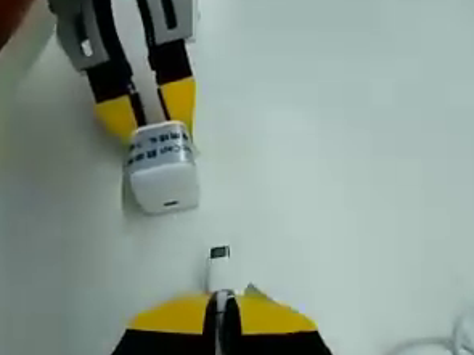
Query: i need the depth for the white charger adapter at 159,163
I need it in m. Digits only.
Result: 0.167
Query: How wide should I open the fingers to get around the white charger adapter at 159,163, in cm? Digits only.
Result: 3.4
